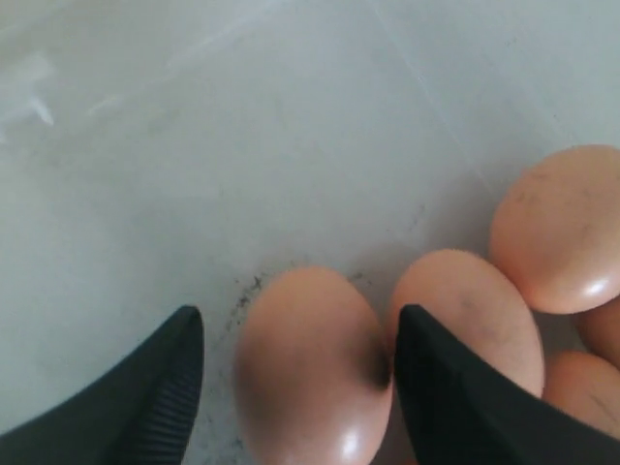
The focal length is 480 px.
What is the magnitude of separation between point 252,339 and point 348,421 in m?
0.031

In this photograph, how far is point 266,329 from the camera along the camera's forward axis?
4.82 inches

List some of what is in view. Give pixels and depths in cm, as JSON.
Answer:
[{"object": "box floor", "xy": [243, 145], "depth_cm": 16.2}]

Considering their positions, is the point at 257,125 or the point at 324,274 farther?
the point at 257,125

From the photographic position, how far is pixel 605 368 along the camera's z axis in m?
0.140

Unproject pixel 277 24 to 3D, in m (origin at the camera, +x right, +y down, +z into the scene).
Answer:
(-0.011, -0.066, 0.169)

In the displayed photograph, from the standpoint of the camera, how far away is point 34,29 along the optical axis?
0.498 ft

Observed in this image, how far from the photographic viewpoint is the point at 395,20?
0.179m

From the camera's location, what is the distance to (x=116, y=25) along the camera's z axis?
0.157m

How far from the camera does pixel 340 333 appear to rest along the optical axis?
118mm

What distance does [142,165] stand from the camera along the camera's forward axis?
0.155 m

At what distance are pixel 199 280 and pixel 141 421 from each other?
83 mm

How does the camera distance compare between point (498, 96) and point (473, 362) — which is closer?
point (473, 362)

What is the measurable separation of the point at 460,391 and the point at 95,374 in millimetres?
114

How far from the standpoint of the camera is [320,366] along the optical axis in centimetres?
11.4

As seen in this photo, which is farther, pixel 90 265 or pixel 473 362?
pixel 90 265

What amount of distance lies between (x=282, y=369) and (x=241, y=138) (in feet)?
0.264

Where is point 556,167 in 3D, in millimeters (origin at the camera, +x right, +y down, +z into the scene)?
(74, -13, 143)
